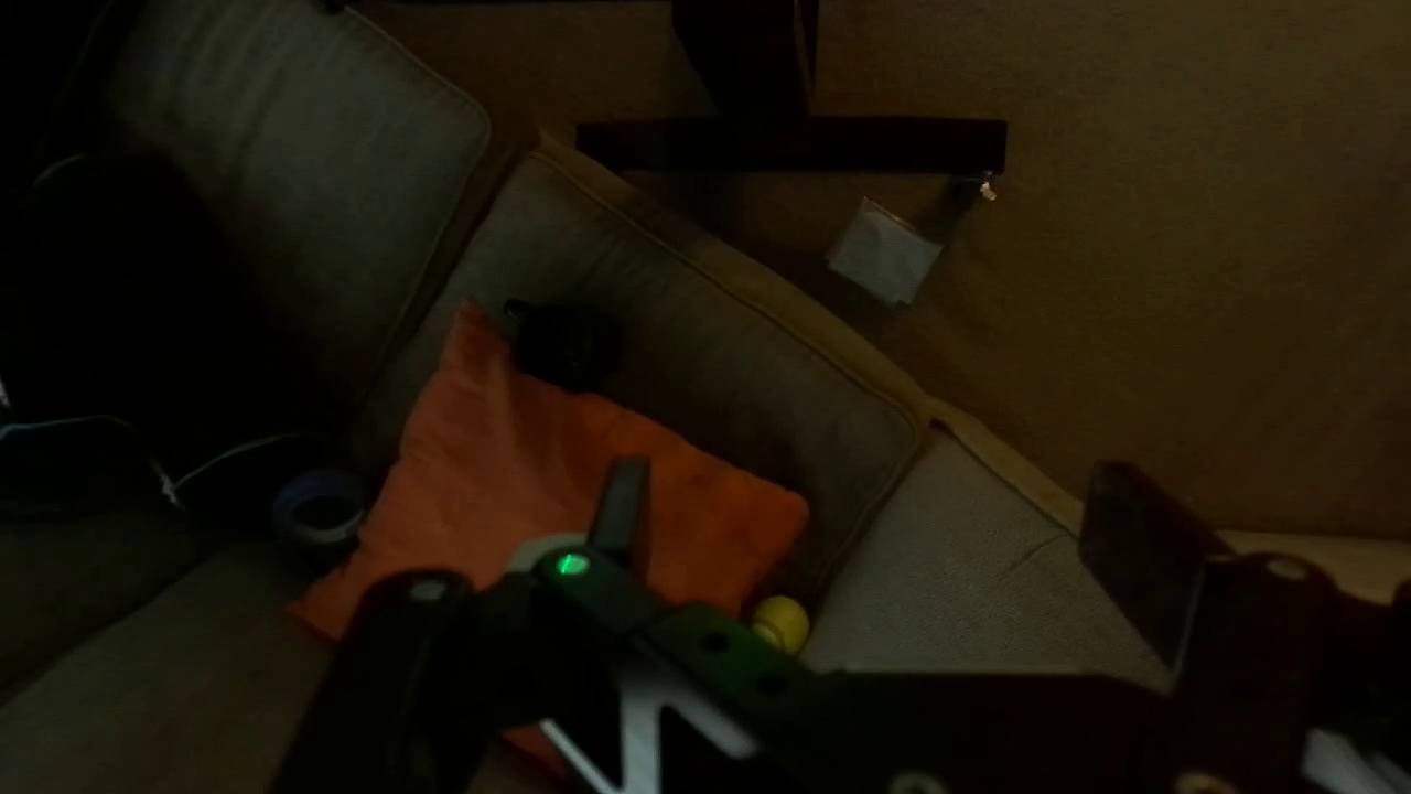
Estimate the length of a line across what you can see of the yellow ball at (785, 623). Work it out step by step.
Physical size: about 6.0 cm
Endpoints: (758, 606), (806, 637)
Size in pixels = sqrt((806 - 758)^2 + (637 - 606)^2) = 57 px
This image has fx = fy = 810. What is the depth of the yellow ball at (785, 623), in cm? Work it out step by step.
Depth = focal length * physical size / size in pixels = 810 * 6.0 / 57 = 85.3 cm
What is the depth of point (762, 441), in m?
0.865
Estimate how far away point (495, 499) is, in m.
0.750
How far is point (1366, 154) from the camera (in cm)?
116.6
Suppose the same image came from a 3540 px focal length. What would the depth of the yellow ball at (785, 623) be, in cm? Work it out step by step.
Depth = focal length * physical size / size in pixels = 3540 * 6.0 / 57 = 372.6 cm
